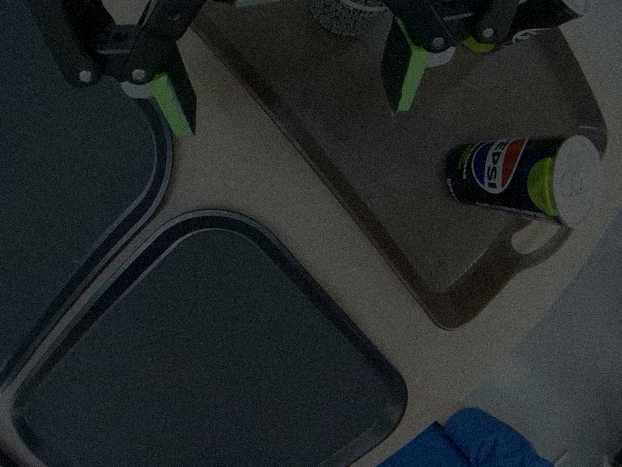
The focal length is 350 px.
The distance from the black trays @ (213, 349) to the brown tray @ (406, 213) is eighteen centimetres.
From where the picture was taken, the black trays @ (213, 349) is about twenty-five centimetres away.
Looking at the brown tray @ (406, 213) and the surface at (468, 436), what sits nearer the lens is the brown tray @ (406, 213).
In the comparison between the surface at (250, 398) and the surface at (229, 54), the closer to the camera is the surface at (229, 54).
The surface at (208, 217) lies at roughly twenty-four centimetres from the camera.
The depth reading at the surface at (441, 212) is twenty-seven centimetres.
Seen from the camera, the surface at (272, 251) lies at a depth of twenty-five centimetres.
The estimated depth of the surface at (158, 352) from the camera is twenty-four centimetres.
